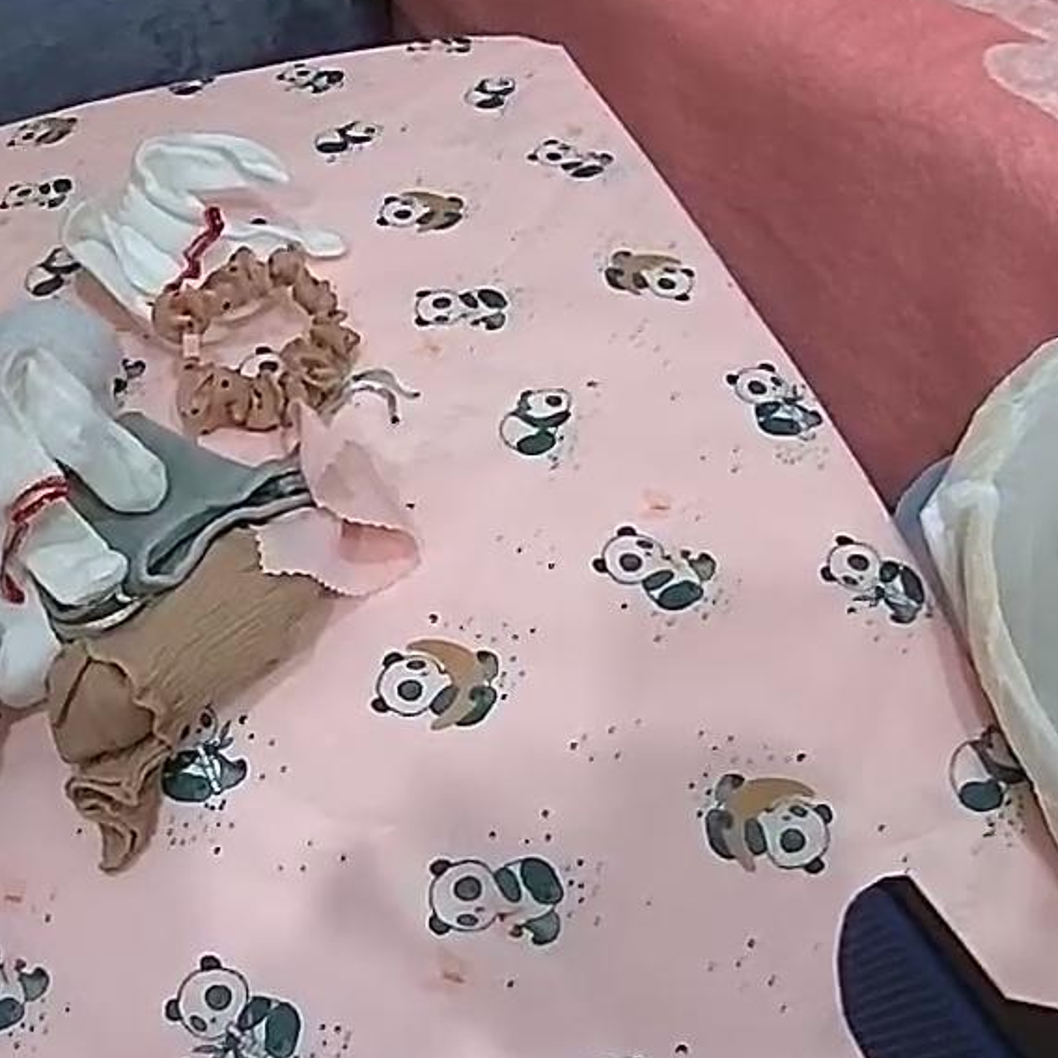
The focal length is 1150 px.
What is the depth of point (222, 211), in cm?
47.2
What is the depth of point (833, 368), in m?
0.56
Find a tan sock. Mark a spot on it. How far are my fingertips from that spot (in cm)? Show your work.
Where the fingertips would meet: at (378, 867), depth ~ 13.1 cm
Tan sock: at (122, 696), depth ~ 30.0 cm
Forward = object depth - fingertip depth = 30.0 - 13.1 = 16.9 cm
Right of the fingertips ~ -6.9 cm
Down from the fingertips ~ 0.0 cm
Distance = sqrt(forward**2 + right**2 + down**2) = sqrt(16.9**2 + (-6.9)**2 + 0.0**2) = 18.3 cm
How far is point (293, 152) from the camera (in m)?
0.50
